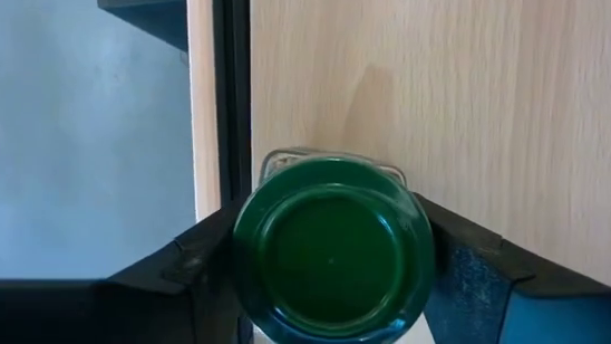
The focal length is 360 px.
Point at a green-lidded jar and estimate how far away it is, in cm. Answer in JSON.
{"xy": [333, 249], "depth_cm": 7.1}
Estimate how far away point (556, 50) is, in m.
0.164
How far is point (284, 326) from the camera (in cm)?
7.2
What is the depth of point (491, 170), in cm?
17.0
